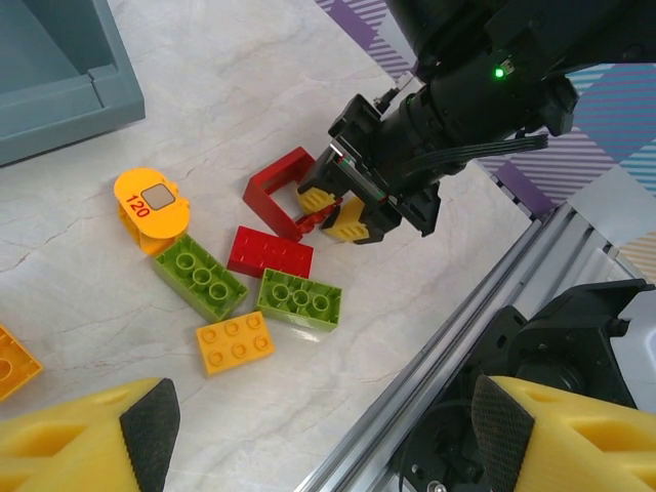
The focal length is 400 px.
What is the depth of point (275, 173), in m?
0.343
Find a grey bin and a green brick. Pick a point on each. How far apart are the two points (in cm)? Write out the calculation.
Grey bin: at (69, 86), depth ~ 27.7 cm
Green brick: at (201, 281), depth ~ 29.4 cm
Offset in the image plane ~ 16.2 cm
Depth offset = 29.4 - 27.7 = 1.7 cm
Total distance = sqrt(offset in the image plane**2 + depth offset**2) = sqrt(16.2**2 + 1.7**2) = 16.3 cm
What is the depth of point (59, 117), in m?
0.278
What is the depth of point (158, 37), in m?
0.410
